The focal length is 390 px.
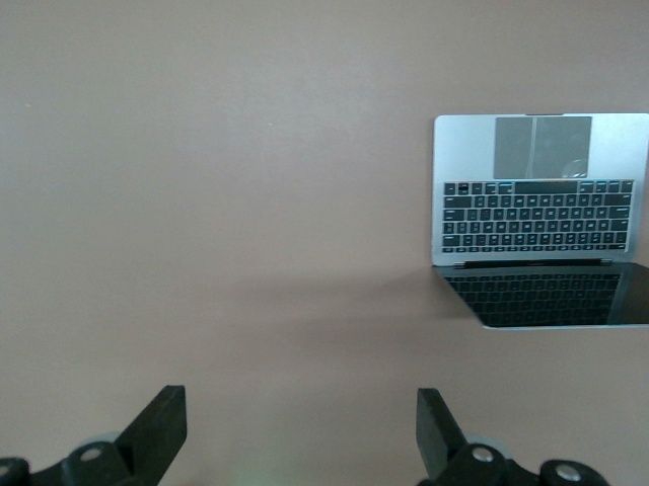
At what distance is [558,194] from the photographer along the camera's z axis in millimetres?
554

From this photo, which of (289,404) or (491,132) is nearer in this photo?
(491,132)

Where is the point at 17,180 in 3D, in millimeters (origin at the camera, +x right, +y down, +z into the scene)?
(-434, -94, 545)

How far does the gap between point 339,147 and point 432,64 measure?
0.168m

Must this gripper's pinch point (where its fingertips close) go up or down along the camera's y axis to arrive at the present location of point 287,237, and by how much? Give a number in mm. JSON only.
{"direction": "up", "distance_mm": 77}

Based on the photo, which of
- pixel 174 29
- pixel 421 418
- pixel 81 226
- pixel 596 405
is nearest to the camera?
pixel 421 418

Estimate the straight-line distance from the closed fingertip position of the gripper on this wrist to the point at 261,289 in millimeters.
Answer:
421

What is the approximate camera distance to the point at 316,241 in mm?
566

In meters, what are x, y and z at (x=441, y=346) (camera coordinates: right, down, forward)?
(0.173, 0.151, 0.594)

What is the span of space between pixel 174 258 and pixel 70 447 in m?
0.352

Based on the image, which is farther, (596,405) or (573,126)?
(596,405)

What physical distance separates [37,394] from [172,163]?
41.6 centimetres

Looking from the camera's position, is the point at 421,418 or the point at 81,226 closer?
the point at 421,418

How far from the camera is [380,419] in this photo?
61.1 centimetres

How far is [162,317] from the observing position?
0.580 m

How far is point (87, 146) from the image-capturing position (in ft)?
1.769

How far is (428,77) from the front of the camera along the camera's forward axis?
0.532 meters

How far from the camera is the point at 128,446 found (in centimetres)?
11.3

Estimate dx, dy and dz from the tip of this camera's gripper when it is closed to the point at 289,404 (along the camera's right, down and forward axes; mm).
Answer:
(-49, 181, 441)

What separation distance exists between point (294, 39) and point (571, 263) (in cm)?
50.5

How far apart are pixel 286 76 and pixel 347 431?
0.535m

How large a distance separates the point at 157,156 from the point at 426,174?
14.79 inches

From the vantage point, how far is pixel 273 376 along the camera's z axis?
1.961 feet

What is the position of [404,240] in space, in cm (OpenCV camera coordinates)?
(11.0, -1.0, 56.7)

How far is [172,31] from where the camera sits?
51.7 centimetres

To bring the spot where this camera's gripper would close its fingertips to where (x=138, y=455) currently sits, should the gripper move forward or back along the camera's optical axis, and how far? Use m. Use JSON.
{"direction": "back", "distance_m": 0.050}

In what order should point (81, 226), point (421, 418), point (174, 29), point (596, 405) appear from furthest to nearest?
point (596, 405) > point (81, 226) > point (174, 29) > point (421, 418)
